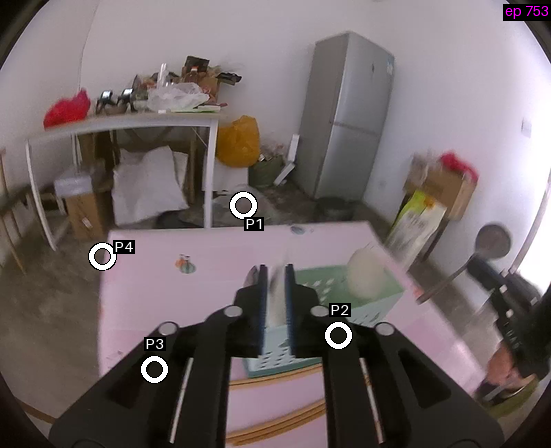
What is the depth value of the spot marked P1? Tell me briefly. Somewhere near 135.8 cm.
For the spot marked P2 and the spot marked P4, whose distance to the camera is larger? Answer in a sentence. The spot marked P4 is further away.
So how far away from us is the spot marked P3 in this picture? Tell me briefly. Approximately 4.5 cm.
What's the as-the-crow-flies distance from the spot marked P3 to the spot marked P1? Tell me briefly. About 133.1 cm apart.
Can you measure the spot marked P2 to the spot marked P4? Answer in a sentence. I get 129.9 cm.
